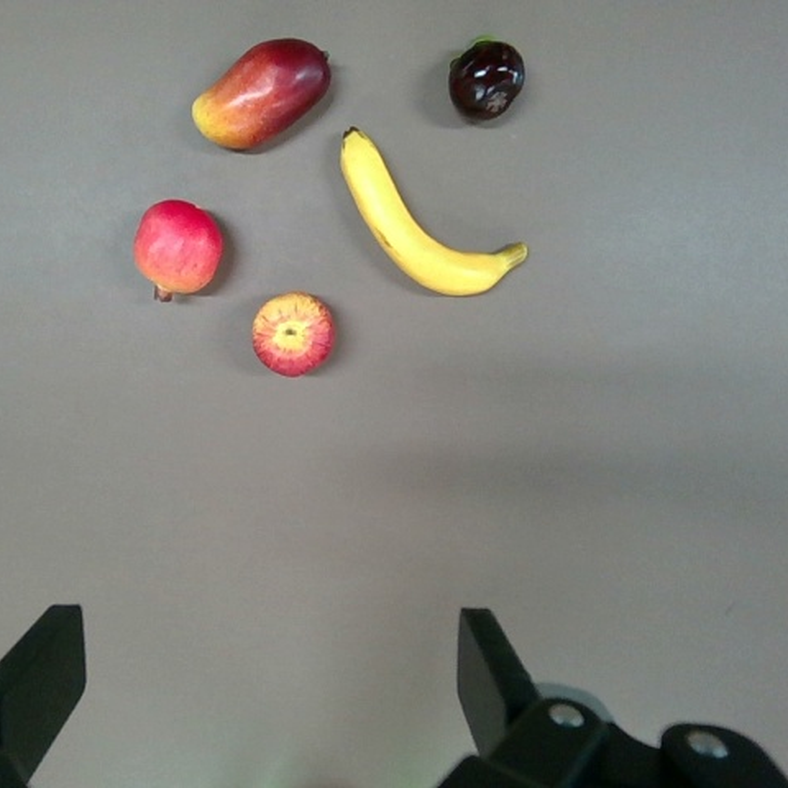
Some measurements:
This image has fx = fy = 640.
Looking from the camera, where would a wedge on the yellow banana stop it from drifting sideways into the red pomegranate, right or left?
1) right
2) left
2
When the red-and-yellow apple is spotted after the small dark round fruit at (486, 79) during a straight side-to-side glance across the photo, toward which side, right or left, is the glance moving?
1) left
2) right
1
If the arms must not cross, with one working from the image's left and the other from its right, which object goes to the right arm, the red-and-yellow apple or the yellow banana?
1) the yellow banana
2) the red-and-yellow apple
1
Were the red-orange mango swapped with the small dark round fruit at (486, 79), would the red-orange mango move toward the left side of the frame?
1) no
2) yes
1
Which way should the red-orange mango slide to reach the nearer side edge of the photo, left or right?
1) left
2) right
1
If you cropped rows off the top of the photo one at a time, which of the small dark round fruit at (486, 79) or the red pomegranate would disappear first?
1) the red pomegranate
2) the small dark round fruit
2
